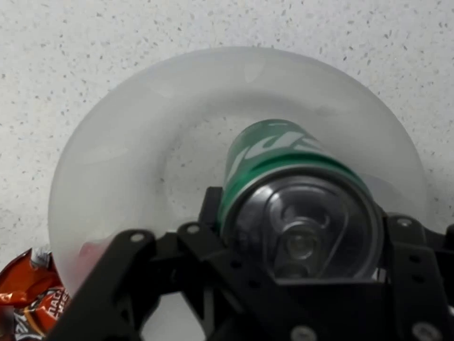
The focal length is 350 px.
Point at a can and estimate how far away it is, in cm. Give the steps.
Position in the image: (301, 219)
Edge pixels: (222, 199), (373, 199)
Apparent span = 373 - 222 = 151 px
True span: about 5.6 cm
Distance = focal length * true span / apparent span = 350 * 5.6 / 151 = 13.0 cm
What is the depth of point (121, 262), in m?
0.104
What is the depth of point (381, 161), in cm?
22.1
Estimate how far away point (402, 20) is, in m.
0.235
